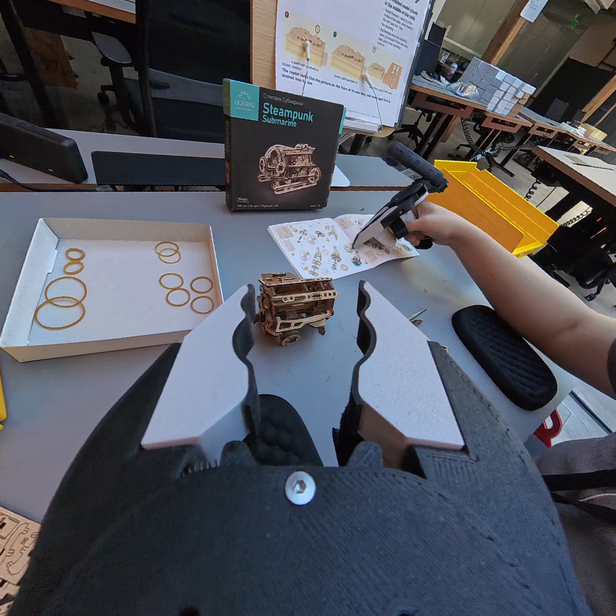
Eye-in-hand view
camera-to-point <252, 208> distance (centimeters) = 46.0
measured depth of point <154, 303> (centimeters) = 31.4
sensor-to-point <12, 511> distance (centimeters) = 18.8
